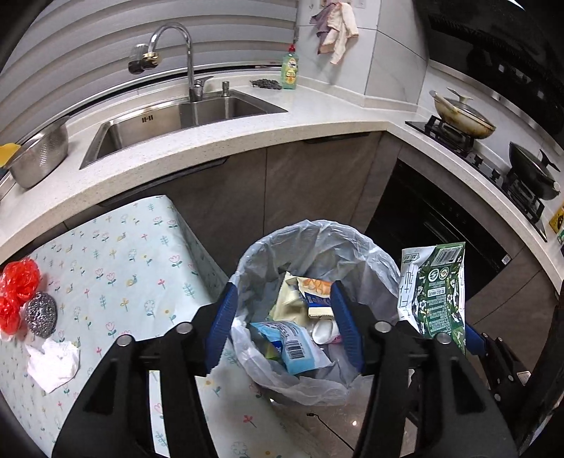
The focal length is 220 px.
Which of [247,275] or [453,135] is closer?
[247,275]

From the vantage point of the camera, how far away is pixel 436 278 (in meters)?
0.14

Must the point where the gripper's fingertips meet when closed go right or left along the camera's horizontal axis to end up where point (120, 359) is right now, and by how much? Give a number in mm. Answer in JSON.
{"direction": "left", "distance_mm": 58}

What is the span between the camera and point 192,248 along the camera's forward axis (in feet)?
1.35

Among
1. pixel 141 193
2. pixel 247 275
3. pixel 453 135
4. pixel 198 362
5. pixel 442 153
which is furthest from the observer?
pixel 453 135

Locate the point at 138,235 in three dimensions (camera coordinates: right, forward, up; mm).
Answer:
(-231, 293, -10)

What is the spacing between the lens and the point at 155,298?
0.23 metres

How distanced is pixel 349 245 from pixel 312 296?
11.7 cm

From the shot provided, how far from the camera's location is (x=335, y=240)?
0.34 meters

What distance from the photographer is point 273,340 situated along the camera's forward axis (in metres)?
0.27

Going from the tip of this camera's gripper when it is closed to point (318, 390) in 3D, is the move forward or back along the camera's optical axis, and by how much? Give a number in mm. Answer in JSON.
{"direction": "forward", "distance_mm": 46}

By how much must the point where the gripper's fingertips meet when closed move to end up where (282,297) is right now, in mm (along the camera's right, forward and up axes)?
(0, 240, -87)

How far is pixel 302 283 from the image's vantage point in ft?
1.29

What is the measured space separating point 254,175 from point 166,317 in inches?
15.59

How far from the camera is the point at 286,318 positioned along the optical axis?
0.34 meters

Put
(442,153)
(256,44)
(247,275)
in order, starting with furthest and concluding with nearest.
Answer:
(256,44)
(442,153)
(247,275)

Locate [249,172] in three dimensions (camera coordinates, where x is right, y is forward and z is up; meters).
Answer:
(-0.081, 0.506, 0.136)

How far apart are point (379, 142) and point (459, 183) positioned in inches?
13.79

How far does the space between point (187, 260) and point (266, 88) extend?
0.84m

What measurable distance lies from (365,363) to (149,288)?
0.877 ft

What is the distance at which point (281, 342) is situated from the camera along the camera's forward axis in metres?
0.26

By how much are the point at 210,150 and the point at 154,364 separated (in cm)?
40.2

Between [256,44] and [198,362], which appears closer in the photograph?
[198,362]

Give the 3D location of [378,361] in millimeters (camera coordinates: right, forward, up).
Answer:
(35, 62, -48)

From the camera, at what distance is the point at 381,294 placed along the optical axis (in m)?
0.31

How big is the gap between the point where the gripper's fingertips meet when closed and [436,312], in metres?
0.13

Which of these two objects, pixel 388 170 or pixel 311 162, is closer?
pixel 311 162
